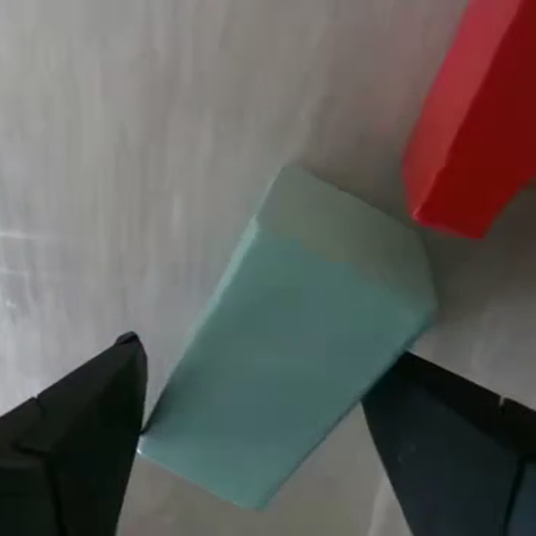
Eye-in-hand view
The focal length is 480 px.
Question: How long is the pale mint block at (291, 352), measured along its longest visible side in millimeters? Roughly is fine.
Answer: 65 mm

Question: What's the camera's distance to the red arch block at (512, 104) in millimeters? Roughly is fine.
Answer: 53 mm

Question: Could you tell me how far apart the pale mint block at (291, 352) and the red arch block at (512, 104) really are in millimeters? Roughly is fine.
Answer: 45 mm

